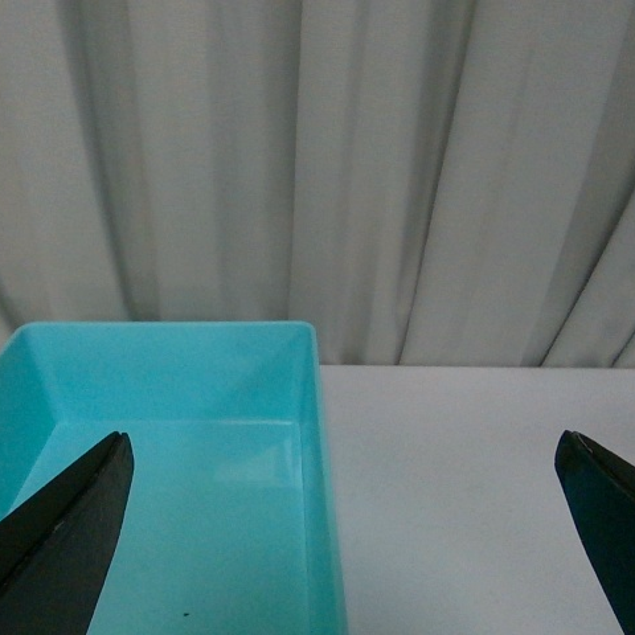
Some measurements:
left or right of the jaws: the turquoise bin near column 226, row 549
left
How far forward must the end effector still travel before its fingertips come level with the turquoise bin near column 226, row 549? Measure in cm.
16.3cm
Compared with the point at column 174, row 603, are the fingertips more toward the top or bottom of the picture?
top
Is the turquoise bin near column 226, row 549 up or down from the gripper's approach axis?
down
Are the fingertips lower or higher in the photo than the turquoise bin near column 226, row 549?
higher
